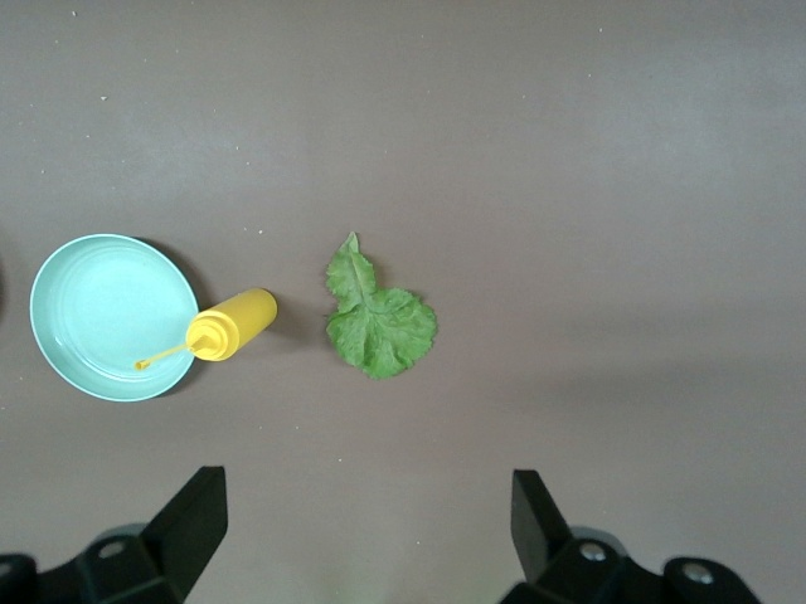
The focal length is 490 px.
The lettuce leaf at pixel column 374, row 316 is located 401 mm from the end effector's fingertips.
